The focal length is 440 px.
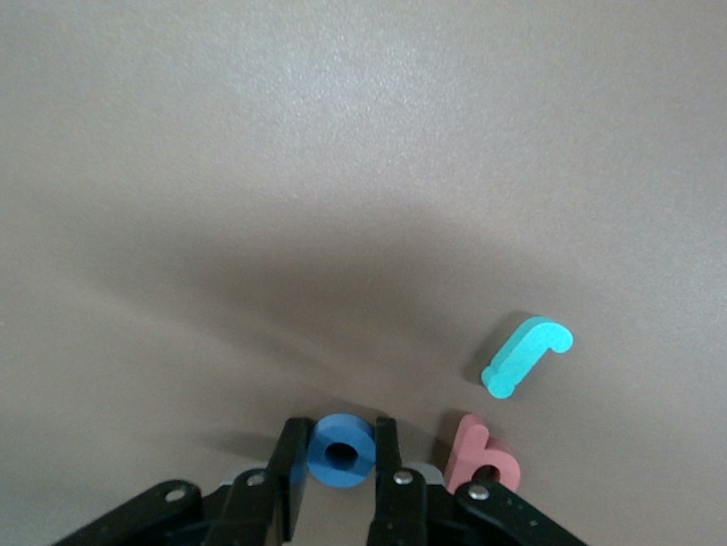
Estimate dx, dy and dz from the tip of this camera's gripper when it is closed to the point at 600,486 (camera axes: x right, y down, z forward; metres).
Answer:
(0.099, 0.017, 0.002)

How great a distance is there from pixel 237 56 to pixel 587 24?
0.350ft

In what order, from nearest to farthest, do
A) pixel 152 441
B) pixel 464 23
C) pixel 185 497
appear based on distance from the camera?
pixel 185 497, pixel 464 23, pixel 152 441

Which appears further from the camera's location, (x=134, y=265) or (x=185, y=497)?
(x=134, y=265)

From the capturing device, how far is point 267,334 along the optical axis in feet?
0.491

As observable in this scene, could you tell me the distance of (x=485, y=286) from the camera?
149 millimetres

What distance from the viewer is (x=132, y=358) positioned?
150 mm

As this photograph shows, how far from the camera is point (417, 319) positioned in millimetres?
150

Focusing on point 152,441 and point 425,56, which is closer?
point 425,56

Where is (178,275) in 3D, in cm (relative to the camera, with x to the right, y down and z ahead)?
(-6.2, -0.1, 14.4)

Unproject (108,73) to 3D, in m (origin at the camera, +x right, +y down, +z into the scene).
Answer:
(-0.078, -0.061, 0.131)

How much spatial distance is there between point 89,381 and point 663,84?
21.3 cm

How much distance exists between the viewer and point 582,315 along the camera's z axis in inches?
5.99

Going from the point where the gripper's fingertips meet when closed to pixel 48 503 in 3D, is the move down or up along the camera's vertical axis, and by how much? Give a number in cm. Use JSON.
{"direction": "down", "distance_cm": 2.0}

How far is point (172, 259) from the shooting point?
14.3 centimetres

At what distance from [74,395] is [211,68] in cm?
11.9

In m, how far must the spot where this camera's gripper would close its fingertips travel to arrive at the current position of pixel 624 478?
0.109

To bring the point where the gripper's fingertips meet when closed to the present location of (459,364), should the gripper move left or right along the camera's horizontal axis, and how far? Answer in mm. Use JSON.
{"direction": "right", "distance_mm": 43}

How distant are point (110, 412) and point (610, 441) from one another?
0.596 feet

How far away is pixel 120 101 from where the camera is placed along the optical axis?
0.133m

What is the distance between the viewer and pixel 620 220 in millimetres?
146

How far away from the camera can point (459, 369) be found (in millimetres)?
155

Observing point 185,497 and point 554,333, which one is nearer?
point 185,497

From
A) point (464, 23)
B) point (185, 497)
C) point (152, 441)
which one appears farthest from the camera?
point (152, 441)

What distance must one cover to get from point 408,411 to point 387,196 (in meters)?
0.076

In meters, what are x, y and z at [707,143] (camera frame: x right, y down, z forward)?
(0.110, -0.043, 0.141)

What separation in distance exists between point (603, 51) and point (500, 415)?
12.5 centimetres
